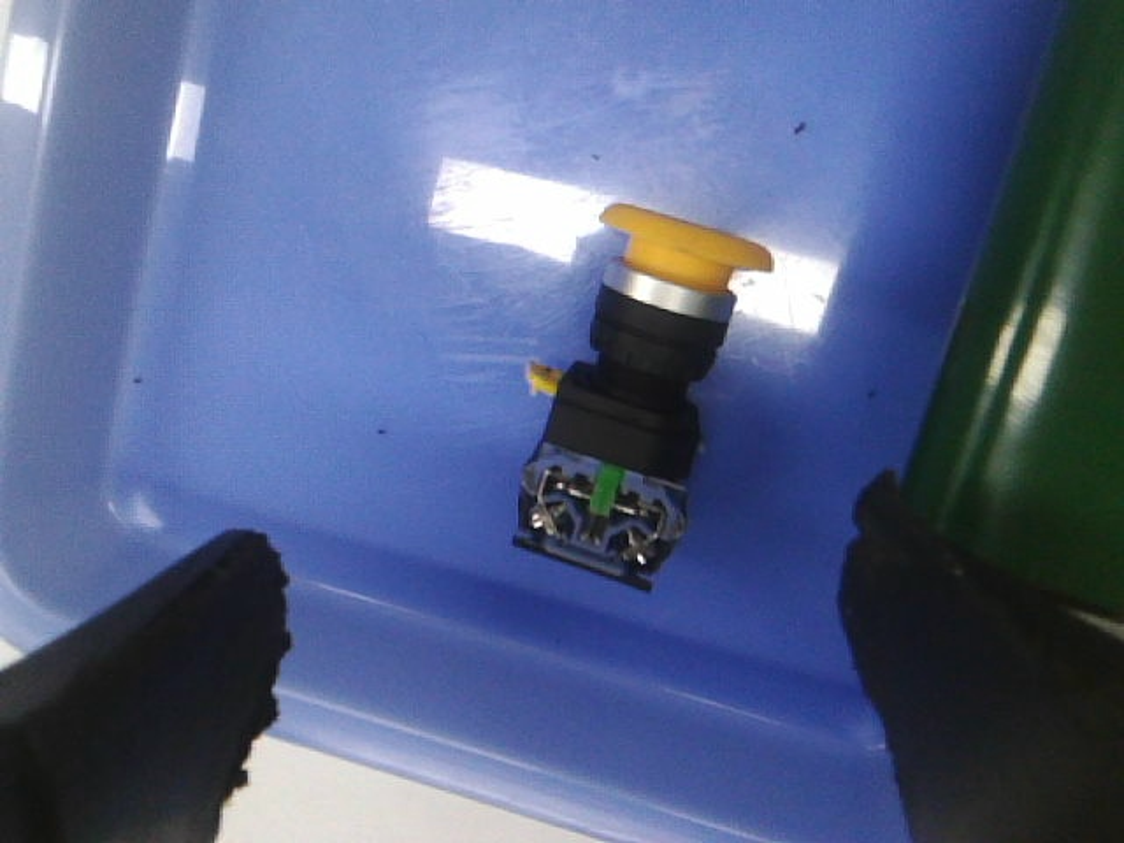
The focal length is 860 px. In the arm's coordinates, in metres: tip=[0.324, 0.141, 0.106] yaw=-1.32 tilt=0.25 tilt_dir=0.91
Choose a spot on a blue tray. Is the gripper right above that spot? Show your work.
Blue tray: pixel (299, 227)
Going straight down, the gripper lands at: (604, 487)
Offset right in the image ≈ -0.079 m
Offset up in the image ≈ 0.052 m
Image right, in the arm's axes = (cos(yaw), sin(yaw)) = (cos(-1.32), sin(-1.32)) = (0.248, -0.969)
Image up, in the arm's axes = (-sin(yaw), cos(yaw)) = (0.969, 0.248)
Move = offset right × image right + offset up × image up = -0.079 × (0.248, -0.969) + 0.052 × (0.969, 0.248) = (0.031, 0.089) m
Goal = tip + move = (0.324, 0.141) + (0.031, 0.089) = (0.355, 0.230) m
Length of the move = √(0.031² + 0.089²) = 0.094 m
Lined up (within 0.02 m)? 0.094 ≥ 0.02, so no
